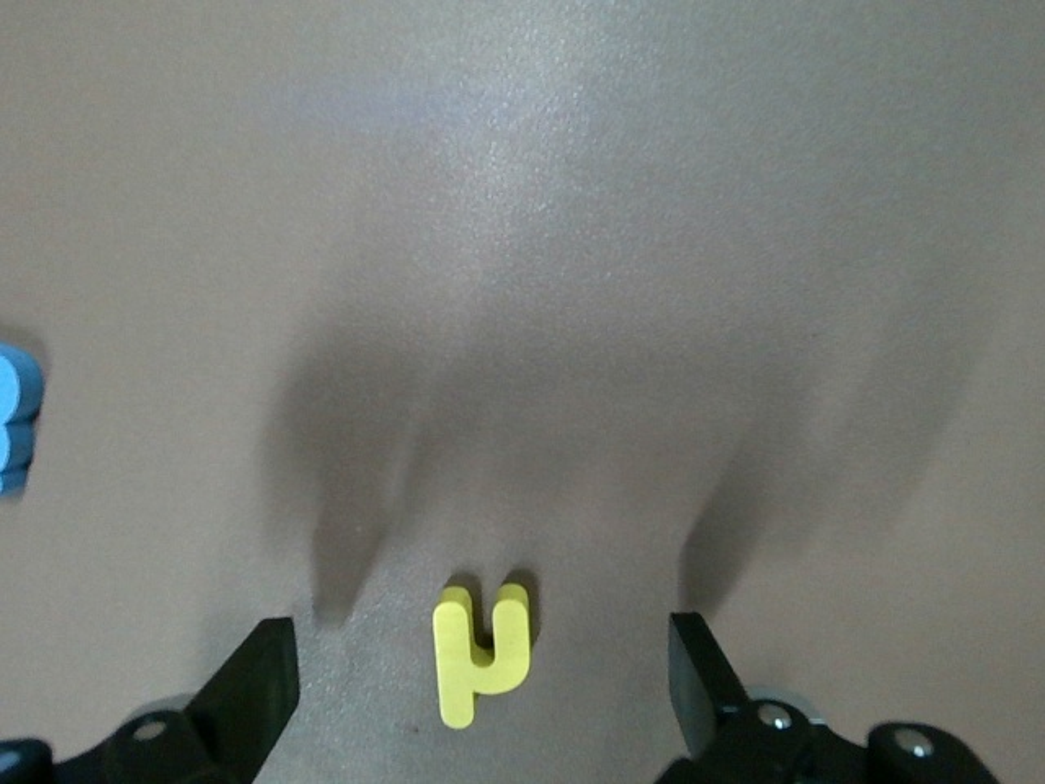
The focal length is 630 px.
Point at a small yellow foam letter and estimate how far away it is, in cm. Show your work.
Location: (479, 650)
Opposite edges: (434, 658), (530, 653)
Apparent span = √((530 - 434)² + (658 - 653)²) = 96 px
Real span ≈ 2.3 cm
Distance = focal length × real span / apparent span = 630 × 2.3 / 96 = 15.1 cm
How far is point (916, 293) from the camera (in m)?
0.145
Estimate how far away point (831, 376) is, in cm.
14.8
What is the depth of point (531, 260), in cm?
14.6
